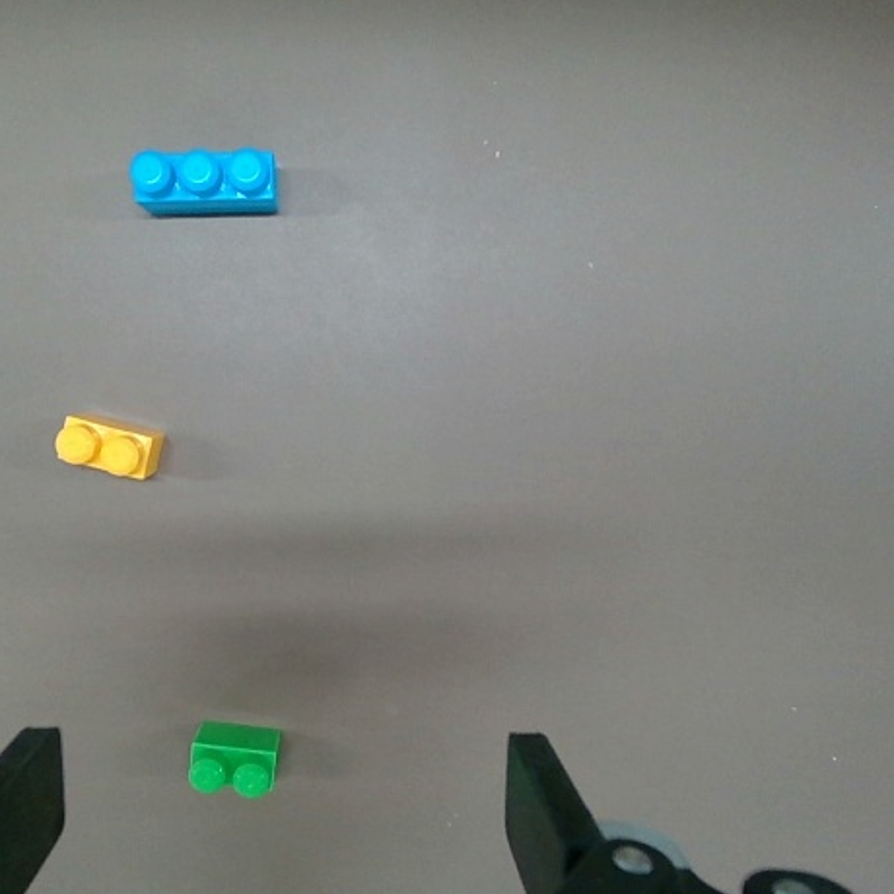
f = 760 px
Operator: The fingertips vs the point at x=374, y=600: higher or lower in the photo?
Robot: Lower
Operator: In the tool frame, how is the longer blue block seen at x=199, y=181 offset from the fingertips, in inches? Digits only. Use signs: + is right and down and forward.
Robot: -3.1, -8.5, 13.6
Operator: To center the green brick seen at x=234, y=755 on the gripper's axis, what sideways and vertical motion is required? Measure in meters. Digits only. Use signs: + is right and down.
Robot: -0.065, 0.184
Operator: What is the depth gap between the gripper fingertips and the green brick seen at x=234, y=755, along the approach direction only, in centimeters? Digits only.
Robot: 36.9
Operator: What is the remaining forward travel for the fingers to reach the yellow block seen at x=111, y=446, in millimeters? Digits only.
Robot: 355
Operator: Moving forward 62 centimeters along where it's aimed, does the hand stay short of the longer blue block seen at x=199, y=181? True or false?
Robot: False
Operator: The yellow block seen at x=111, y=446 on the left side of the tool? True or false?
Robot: True
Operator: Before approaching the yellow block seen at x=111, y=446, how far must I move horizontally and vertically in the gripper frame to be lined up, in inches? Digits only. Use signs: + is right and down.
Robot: -5.7, -1.7
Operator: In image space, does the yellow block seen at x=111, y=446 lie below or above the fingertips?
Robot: Above
